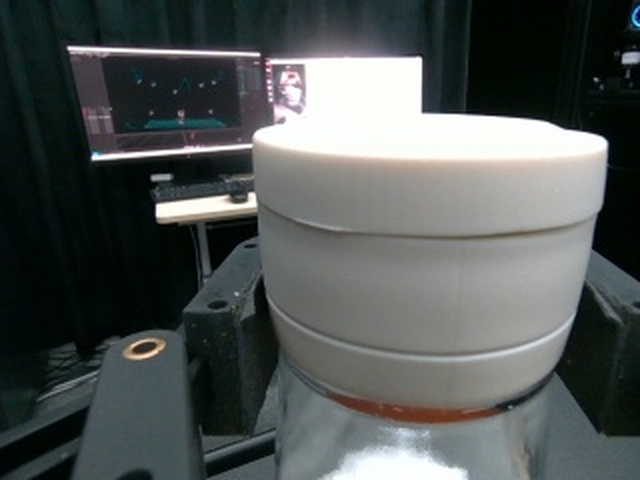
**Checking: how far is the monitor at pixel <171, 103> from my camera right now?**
~166 cm.

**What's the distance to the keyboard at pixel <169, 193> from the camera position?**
~155 cm.

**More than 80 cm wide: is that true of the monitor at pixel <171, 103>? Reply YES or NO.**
NO.

